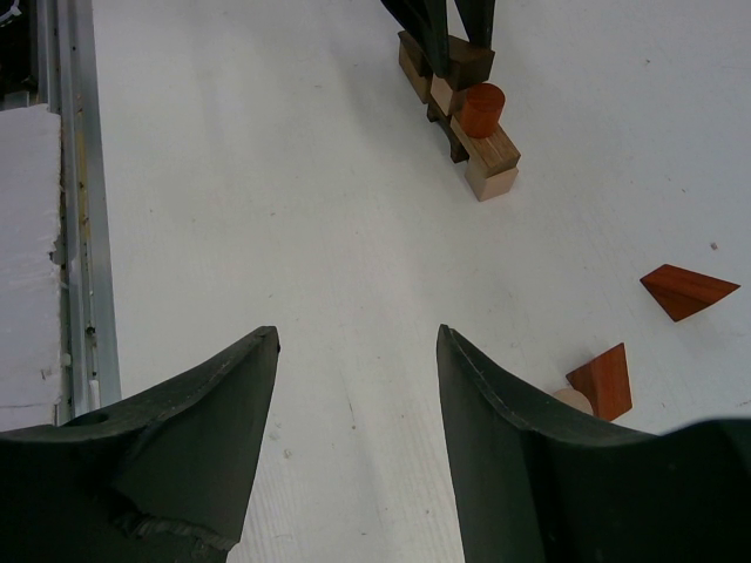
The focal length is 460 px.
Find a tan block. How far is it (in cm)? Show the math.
Location: (486, 188)
Edge pixels: (465, 177), (511, 187)
Span in pixels = sqrt((511 - 465)**2 + (187 - 177)**2) = 47 px
True span ~ 3.9 cm
Depth = focal length * true span / span in pixels = 460 * 3.9 / 47 = 38.2 cm
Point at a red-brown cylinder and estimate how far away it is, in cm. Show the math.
Location: (484, 102)
Edge pixels: (464, 106), (500, 115)
Span in pixels = sqrt((500 - 464)**2 + (115 - 106)**2) = 37 px
True span ~ 2.8 cm
Depth = focal length * true span / span in pixels = 460 * 2.8 / 37 = 34.8 cm
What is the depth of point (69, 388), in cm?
33.3
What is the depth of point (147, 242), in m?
0.373
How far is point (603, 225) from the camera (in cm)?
38.5
